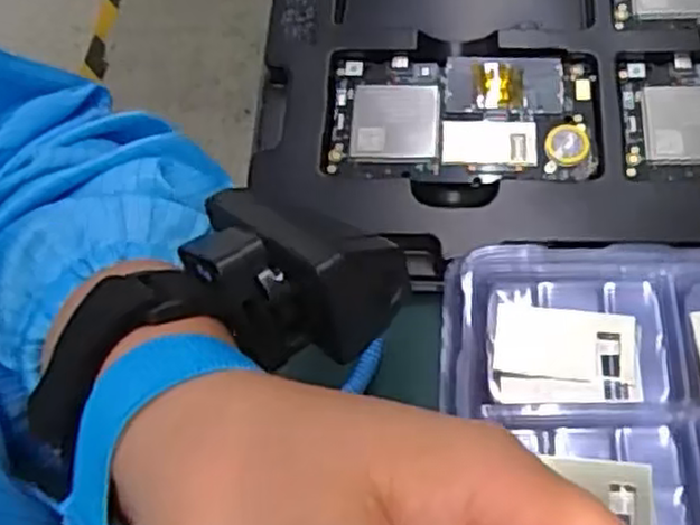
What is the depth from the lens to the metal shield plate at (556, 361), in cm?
26.2
